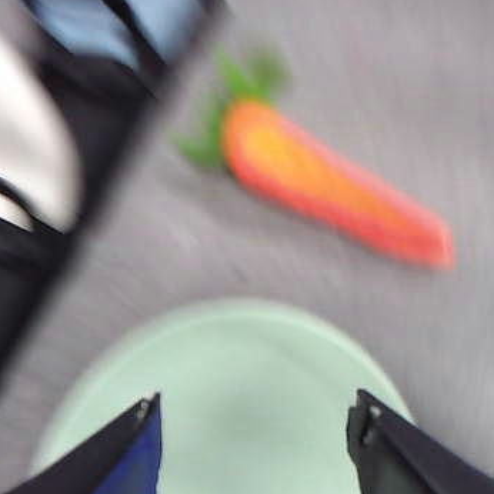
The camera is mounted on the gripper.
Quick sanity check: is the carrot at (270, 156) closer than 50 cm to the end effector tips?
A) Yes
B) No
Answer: A
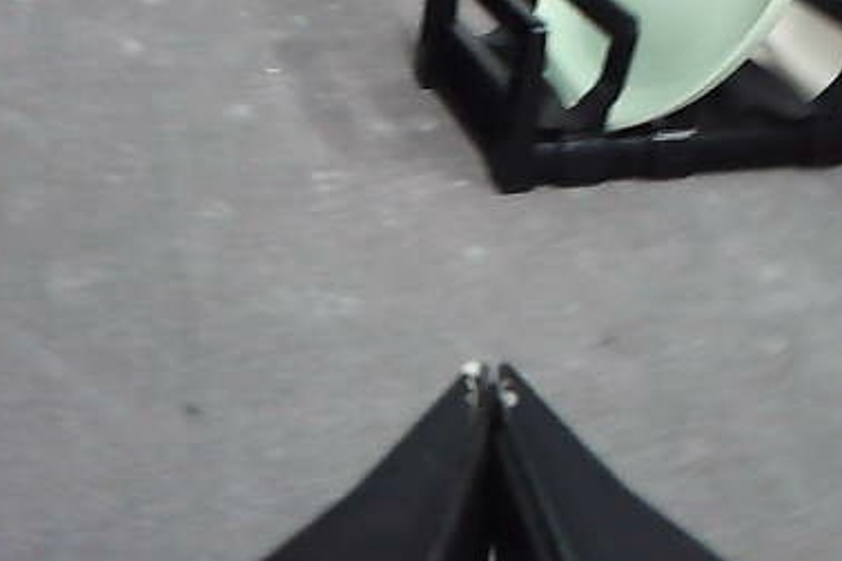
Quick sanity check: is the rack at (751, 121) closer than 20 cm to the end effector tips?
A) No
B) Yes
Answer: A
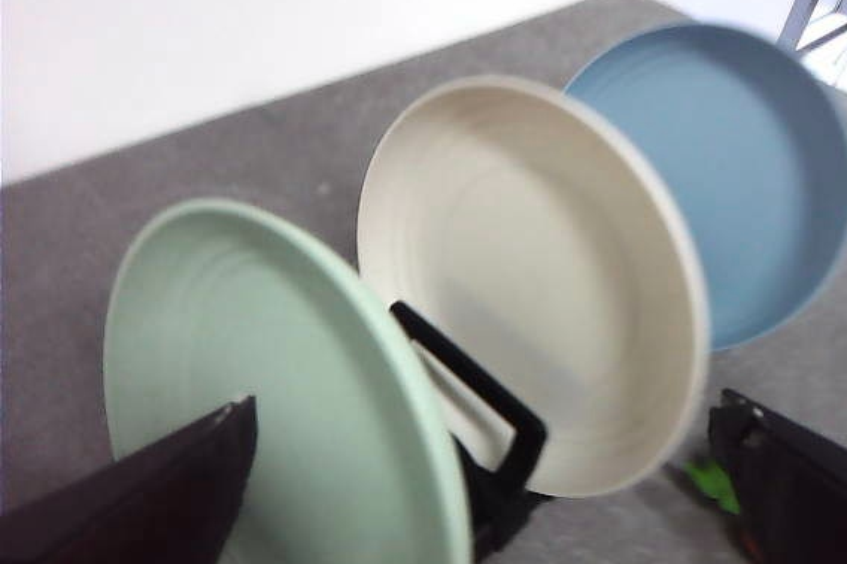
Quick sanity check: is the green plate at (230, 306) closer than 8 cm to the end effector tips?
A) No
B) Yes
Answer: A
